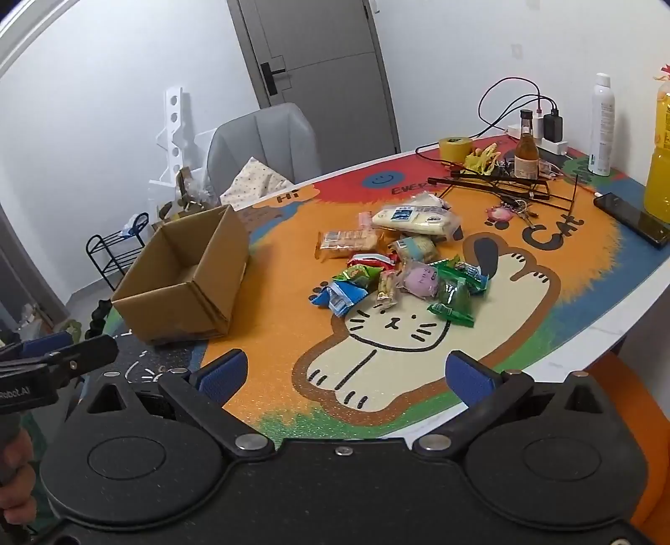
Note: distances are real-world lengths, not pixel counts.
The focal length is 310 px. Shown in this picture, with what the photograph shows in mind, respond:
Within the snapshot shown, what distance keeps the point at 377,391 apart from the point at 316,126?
6.765ft

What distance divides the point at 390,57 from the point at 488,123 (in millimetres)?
1041

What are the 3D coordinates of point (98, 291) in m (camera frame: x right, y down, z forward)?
(-2.242, 0.136, 2.218)

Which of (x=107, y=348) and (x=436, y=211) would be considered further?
(x=436, y=211)

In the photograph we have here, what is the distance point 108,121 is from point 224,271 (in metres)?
2.155

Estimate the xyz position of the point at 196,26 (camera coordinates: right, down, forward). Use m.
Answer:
(-0.952, -1.616, 1.363)

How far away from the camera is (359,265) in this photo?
398mm

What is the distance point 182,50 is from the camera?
1.436 meters

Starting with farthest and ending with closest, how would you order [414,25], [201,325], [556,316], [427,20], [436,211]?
1. [414,25]
2. [427,20]
3. [436,211]
4. [201,325]
5. [556,316]

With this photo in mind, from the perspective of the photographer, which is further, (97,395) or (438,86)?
(438,86)

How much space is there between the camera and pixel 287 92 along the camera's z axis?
1.807 metres

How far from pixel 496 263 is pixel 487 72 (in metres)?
0.946

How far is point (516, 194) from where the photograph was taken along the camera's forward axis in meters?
0.486

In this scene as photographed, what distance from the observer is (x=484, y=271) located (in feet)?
1.253

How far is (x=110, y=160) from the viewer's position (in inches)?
66.92

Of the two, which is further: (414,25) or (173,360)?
(414,25)

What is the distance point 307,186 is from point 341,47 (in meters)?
1.620

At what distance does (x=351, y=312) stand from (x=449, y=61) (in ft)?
4.241

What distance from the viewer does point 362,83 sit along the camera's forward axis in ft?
6.124

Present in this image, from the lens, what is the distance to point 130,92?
148.4 centimetres

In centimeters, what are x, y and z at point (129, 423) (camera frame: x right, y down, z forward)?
(-4.9, 3.3, 5.3)

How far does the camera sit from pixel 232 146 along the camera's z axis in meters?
1.182

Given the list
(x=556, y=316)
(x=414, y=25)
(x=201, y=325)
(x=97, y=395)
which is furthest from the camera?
(x=414, y=25)
